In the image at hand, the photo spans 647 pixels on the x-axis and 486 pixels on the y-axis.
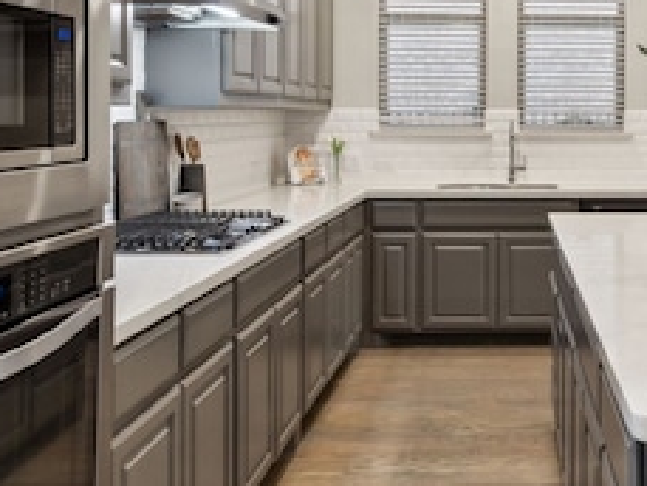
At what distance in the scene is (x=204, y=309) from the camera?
248cm

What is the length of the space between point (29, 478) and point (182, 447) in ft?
2.73

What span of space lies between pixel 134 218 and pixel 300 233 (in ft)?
1.86

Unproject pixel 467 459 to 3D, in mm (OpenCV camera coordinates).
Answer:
(544, 789, 3505)

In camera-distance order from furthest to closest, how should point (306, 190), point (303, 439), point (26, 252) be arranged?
1. point (306, 190)
2. point (303, 439)
3. point (26, 252)

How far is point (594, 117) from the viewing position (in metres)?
5.43

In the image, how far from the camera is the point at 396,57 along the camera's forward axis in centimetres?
562

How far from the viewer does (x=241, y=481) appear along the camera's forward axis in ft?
9.54

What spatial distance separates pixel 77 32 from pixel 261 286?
1555 millimetres

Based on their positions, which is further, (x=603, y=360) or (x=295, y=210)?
(x=295, y=210)

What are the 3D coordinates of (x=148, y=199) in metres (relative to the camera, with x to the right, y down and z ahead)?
(-0.62, -0.18, 3.65)

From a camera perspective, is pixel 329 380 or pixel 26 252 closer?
pixel 26 252

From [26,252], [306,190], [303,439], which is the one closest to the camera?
[26,252]

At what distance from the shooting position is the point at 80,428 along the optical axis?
1709 mm

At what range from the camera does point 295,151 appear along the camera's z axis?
5.38m

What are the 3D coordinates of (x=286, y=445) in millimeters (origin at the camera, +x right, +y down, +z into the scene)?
(-100, 692, 3475)

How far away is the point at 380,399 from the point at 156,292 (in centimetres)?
226

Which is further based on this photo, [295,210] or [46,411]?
[295,210]

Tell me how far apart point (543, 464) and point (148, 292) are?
181cm

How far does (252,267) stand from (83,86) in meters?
1.34

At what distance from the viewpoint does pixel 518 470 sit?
3355 millimetres

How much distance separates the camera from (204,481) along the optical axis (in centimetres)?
257

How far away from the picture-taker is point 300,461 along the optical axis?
11.9 ft
